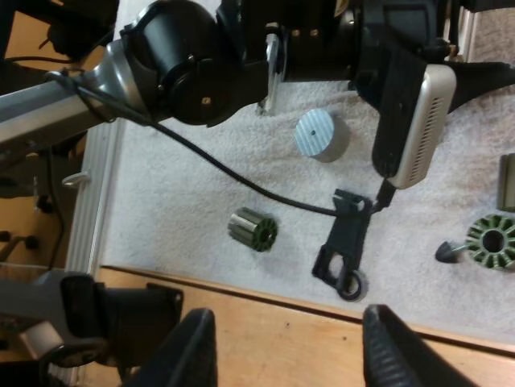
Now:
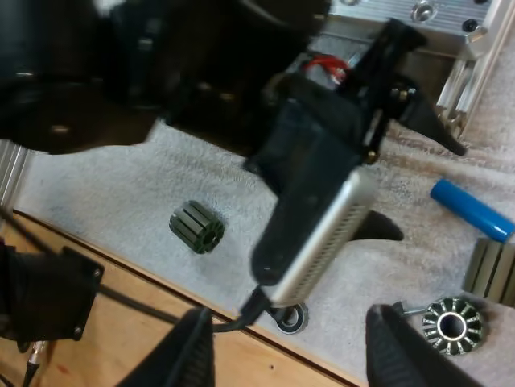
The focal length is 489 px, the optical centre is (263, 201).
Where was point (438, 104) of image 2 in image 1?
hidden
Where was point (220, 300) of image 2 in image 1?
[286, 290]
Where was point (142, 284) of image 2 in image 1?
[217, 297]
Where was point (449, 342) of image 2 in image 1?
[494, 256]
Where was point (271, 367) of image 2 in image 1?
[344, 338]
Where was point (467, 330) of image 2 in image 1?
[508, 240]
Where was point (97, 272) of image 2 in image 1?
[178, 297]
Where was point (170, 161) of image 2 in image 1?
[222, 183]
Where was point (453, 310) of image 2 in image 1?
[492, 225]
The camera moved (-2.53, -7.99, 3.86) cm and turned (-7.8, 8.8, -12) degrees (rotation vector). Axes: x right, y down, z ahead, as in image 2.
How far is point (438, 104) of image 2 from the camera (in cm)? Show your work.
Same point in image 1: hidden, so can't triangulate
Depth ≈ 39.1 cm
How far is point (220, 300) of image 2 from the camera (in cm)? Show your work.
Same point in image 1: (286, 290)
Lens distortion: small
Corrected for the turn = (286, 290) rotated by (7.8, -8.8, 12) degrees = (199, 218)
Shift in y = 218 - 300 = -82 px
Pixels from centre = 218 - 201 = 17 px
Depth = (focal length · move down - pixels from centre · move ahead) / shift = (489 · (-7.99) - 17 · 3.86) / (-82) = (-3907.11 - 65.62) / (-82) = -3972.73 / (-82) = 48.4 cm
